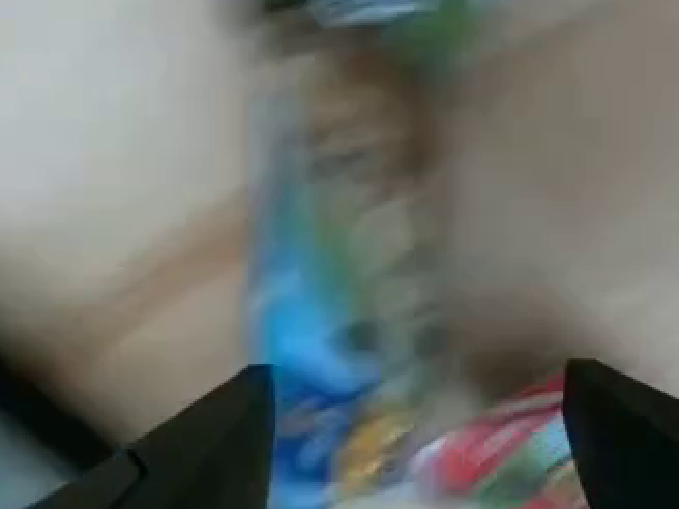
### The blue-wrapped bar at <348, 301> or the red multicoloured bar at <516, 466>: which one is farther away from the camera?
the red multicoloured bar

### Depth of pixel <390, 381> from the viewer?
11.9 cm

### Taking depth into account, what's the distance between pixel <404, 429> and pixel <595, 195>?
5.5 cm

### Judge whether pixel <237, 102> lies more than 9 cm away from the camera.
yes

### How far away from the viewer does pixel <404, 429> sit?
12.6 cm

